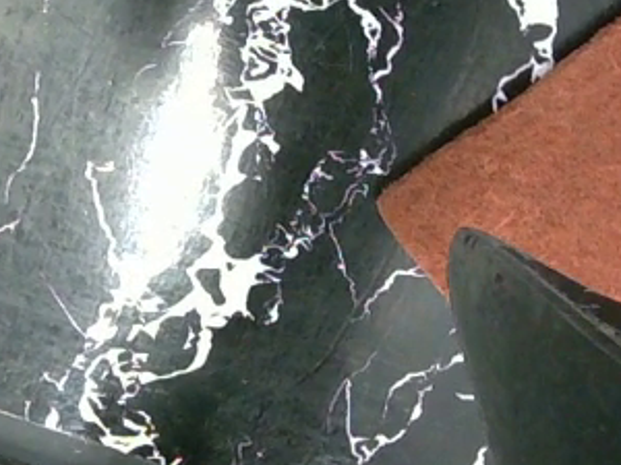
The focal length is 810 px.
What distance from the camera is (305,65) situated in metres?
0.294

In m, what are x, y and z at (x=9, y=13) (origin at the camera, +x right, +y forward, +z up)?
(-0.110, 0.282, 0.080)

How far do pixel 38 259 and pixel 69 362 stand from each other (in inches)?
1.88

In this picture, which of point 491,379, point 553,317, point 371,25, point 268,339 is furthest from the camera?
point 268,339

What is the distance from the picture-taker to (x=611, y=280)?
0.318 metres

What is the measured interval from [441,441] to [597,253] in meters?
0.104

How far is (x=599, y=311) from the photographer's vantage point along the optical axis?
10.7 cm

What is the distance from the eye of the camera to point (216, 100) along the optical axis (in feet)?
0.975

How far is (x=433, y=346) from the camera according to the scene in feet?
1.113

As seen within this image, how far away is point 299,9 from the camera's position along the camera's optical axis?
286 millimetres

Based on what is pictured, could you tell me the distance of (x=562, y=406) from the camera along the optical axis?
107 mm

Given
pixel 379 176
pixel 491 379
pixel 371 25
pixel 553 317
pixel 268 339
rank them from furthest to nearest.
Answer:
pixel 268 339 → pixel 379 176 → pixel 371 25 → pixel 491 379 → pixel 553 317

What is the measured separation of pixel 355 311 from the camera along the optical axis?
33.2cm

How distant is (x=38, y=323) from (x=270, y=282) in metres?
0.097

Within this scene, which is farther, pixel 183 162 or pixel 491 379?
pixel 183 162

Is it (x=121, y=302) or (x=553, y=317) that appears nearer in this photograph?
(x=553, y=317)

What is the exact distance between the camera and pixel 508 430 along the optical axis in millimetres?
126

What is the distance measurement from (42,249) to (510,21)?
19.8cm

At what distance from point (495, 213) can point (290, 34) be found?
100 mm

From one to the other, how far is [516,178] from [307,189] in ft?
0.250

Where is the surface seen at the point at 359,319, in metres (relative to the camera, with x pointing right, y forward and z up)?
(0.019, 0.333, -0.034)

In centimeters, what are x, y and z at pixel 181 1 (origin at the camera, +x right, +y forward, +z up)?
(-4.7, 28.3, 8.3)

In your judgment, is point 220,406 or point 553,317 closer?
point 553,317
